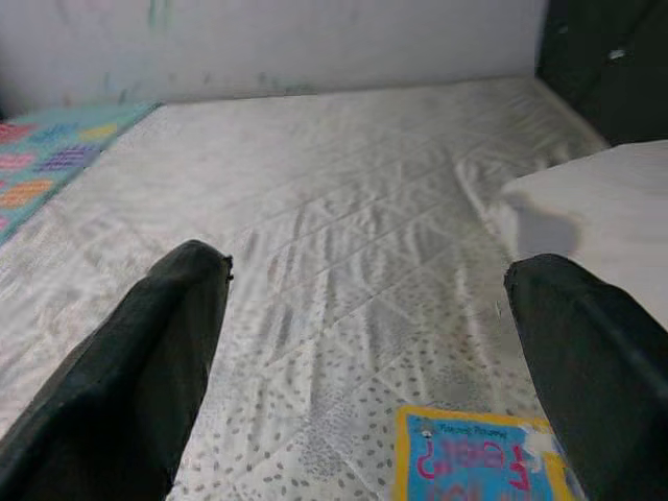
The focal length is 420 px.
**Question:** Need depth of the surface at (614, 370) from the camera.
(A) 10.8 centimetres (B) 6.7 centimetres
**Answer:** B

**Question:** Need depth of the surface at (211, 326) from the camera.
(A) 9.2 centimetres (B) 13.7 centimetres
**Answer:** A

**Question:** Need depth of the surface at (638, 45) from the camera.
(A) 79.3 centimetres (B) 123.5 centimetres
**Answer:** A

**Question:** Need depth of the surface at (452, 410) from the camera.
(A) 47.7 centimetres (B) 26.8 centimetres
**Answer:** A

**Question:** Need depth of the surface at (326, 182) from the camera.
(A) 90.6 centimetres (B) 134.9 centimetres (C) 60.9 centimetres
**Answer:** A

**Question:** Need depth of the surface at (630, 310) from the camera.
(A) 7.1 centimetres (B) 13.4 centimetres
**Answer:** A

